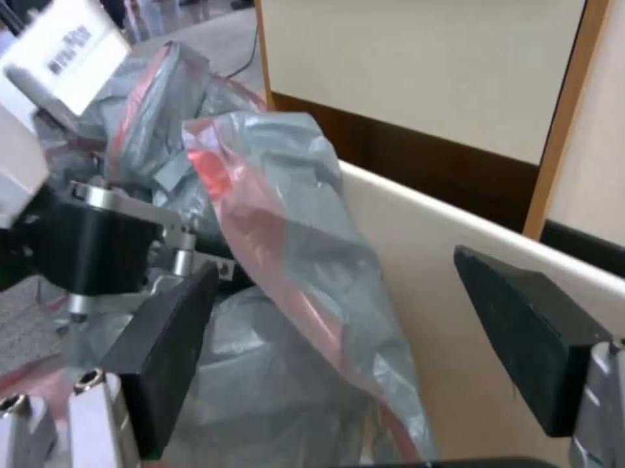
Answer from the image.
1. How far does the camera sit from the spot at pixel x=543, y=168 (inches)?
11.9 inches
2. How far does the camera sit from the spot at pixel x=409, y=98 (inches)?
14.1 inches
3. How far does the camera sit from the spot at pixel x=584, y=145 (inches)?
20.9 inches
